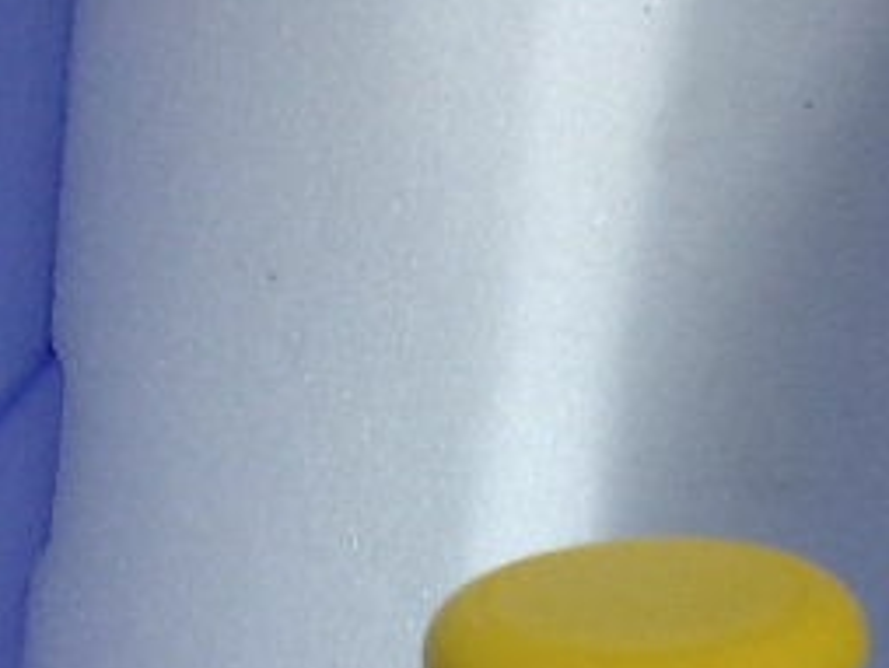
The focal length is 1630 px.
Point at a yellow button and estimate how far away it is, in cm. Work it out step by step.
Location: (638, 641)
Opposite edges: (424, 652), (865, 631)
Apparent size = sqrt((865 - 424)^2 + (652 - 631)^2) = 441 px
Actual size: about 4.0 cm
Depth = focal length * actual size / apparent size = 1630 * 4.0 / 441 = 14.8 cm
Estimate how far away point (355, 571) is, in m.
0.284
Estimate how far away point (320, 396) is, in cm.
27.6
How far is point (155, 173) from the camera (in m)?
0.264
